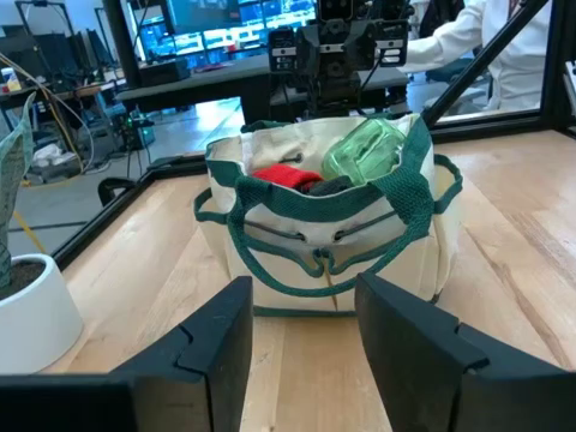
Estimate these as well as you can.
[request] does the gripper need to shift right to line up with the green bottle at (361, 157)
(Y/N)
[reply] Y.
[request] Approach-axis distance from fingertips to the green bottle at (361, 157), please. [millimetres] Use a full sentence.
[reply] Along where the gripper points, the separation between its tips and the green bottle at (361, 157) is 198 mm.
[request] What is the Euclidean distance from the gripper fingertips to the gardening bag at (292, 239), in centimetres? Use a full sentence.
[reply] The gardening bag at (292, 239) lies roughly 14.9 cm from the fingertips.
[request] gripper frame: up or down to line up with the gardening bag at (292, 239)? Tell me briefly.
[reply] It's down.
